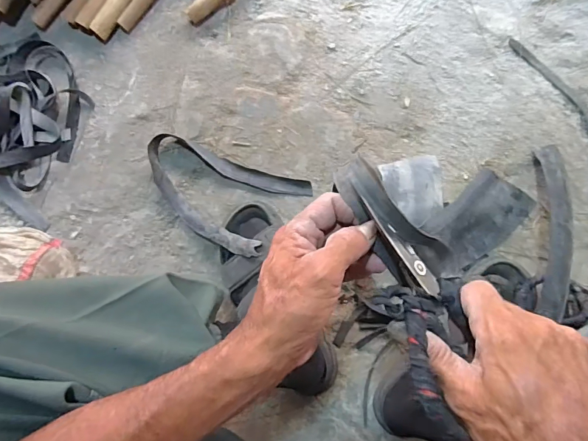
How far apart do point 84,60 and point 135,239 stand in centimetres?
33.7

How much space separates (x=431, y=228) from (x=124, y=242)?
1.592 ft

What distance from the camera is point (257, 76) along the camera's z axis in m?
0.676

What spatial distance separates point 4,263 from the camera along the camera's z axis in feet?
1.994

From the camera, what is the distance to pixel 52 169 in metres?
0.695

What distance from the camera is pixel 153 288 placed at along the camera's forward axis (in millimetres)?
423

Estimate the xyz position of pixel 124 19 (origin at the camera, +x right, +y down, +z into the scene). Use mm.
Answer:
(-295, -348, 696)

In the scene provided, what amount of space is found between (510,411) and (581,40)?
2.133 feet

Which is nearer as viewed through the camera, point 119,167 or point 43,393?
point 43,393

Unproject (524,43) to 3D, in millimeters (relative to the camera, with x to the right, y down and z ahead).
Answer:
(355, -274, 659)

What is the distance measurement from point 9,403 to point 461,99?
2.215 ft

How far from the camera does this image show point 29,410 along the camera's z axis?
0.281 meters

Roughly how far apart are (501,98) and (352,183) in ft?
1.509

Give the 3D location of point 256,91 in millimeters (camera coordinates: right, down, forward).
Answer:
(-62, -209, 664)

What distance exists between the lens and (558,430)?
0.796ft

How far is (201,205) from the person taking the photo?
0.662 meters

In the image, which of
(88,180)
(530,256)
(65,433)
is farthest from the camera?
(88,180)

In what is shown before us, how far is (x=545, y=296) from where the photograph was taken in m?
0.557

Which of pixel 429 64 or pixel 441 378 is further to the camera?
pixel 429 64

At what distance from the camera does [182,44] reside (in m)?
0.696

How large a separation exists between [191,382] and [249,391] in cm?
4.0

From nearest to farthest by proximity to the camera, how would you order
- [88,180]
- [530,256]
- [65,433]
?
[65,433] < [530,256] < [88,180]

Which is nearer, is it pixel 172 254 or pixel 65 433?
pixel 65 433
